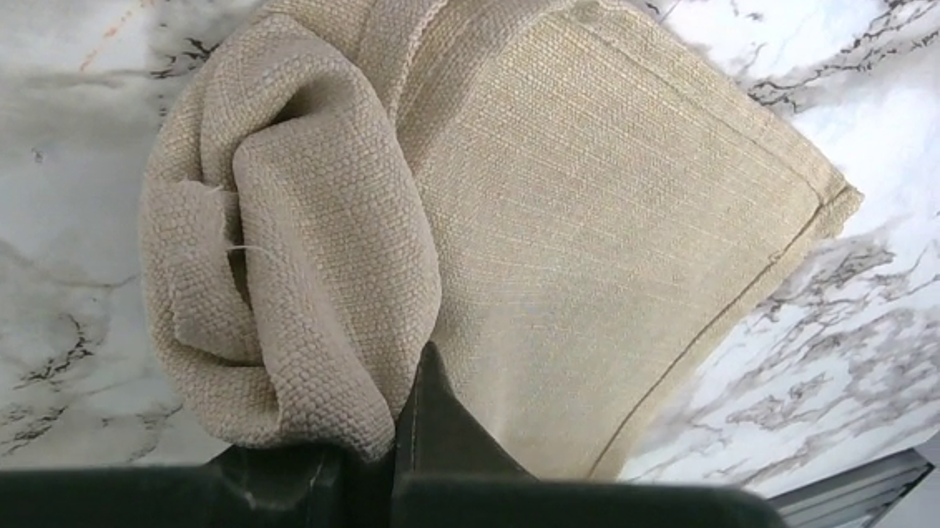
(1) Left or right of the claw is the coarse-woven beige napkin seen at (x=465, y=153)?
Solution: right
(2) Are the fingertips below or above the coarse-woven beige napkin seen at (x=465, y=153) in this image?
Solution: below
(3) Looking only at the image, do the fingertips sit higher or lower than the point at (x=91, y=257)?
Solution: lower
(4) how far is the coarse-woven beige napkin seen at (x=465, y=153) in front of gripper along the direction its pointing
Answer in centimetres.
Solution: 2.9
